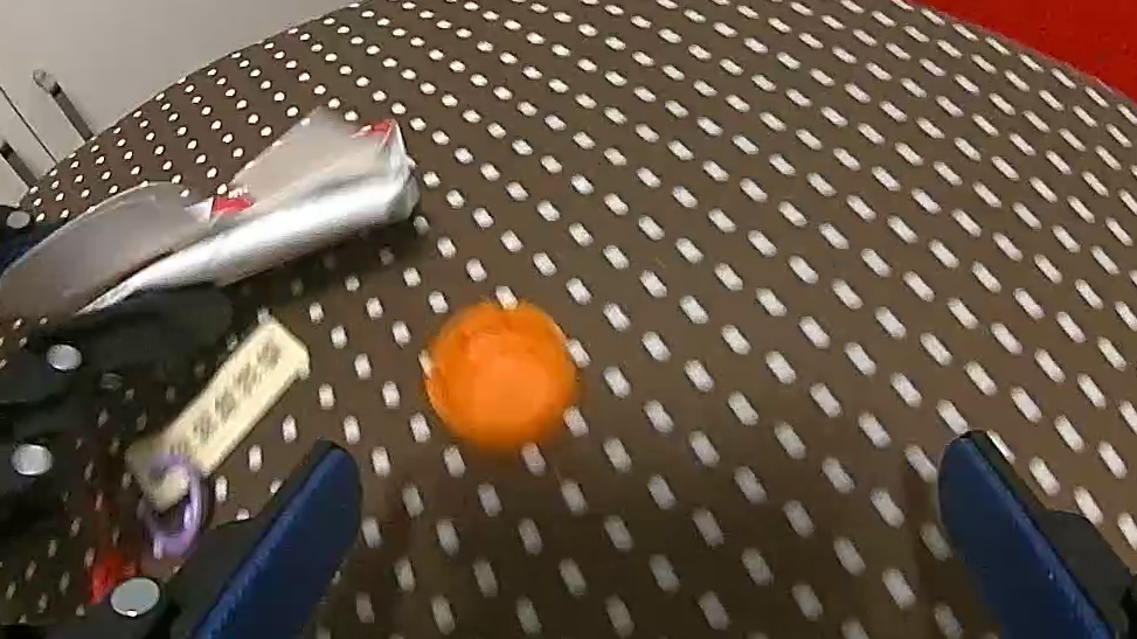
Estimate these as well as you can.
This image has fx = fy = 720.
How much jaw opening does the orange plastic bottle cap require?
approximately 0.03 meters
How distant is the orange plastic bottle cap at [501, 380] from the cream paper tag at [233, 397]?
approximately 0.08 meters
